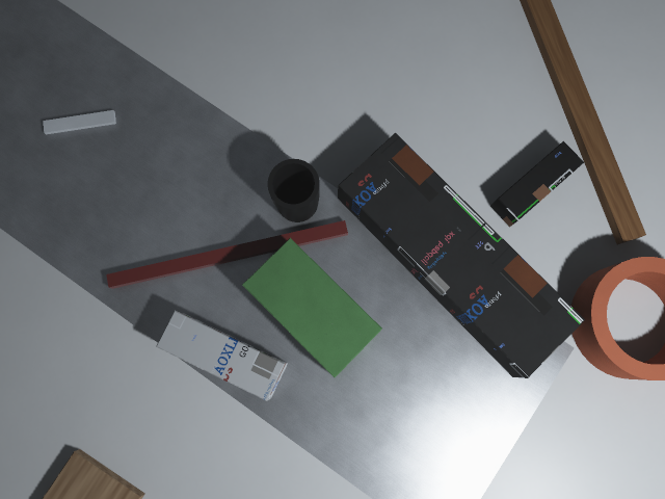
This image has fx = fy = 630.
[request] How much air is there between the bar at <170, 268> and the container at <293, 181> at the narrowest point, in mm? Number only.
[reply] 9
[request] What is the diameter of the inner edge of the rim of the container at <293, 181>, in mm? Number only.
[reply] 35
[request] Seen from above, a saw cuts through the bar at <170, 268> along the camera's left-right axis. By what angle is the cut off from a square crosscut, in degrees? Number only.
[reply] 77
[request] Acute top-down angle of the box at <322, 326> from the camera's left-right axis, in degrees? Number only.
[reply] 45
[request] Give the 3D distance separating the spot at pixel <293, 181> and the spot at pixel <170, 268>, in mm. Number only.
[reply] 134
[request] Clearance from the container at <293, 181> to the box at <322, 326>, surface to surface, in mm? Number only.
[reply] 22
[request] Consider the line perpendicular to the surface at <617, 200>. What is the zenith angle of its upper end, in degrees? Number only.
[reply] 0
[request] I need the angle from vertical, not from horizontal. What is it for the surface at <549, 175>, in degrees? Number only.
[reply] 90
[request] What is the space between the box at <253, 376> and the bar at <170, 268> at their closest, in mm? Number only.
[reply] 36
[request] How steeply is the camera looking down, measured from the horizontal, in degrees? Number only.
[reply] 80
